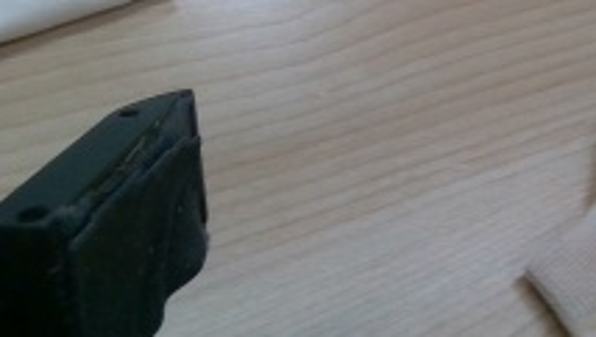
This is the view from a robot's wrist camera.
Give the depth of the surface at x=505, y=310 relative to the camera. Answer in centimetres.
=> 14.0 cm
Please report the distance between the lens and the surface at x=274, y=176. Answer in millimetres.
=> 159 mm
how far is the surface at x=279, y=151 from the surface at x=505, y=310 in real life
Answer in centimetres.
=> 7.0 cm
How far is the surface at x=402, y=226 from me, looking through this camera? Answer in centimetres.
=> 15.2 cm
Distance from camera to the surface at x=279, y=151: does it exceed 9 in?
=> Nope
